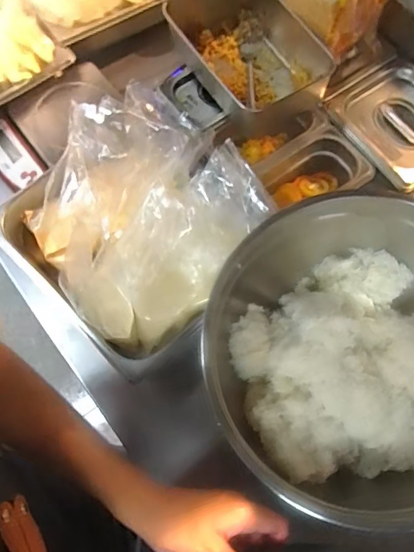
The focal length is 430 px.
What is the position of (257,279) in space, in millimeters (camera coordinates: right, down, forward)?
(66, 6, 555)

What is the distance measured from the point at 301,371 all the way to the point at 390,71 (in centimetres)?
46.2

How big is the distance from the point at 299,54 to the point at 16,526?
2.178 feet

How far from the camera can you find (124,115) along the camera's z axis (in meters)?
0.635

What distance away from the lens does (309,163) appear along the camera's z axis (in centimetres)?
65.8

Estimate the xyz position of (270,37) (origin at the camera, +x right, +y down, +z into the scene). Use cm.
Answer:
(9.4, -33.9, 67.5)

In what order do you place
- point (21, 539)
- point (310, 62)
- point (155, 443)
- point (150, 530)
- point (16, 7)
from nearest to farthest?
point (21, 539) → point (150, 530) → point (155, 443) → point (310, 62) → point (16, 7)

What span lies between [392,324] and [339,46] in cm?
38.3

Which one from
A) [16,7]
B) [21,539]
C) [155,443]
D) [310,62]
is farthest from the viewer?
[16,7]

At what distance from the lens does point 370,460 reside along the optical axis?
0.486m

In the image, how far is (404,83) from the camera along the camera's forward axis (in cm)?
65.4

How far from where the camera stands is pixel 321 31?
0.586 m

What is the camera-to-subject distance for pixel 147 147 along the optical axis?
2.051ft

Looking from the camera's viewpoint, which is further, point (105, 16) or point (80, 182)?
point (105, 16)

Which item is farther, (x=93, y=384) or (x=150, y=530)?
(x=93, y=384)

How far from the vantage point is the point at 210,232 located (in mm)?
596

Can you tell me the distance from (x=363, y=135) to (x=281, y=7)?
0.713 feet

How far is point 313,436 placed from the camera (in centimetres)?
47.4

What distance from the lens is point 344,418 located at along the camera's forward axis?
1.558 feet

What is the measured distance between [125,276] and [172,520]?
32.1 centimetres

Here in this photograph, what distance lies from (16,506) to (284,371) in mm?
305

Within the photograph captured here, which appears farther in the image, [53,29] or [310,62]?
[53,29]

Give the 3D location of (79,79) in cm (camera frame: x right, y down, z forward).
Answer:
(-20.1, -30.9, 76.9)
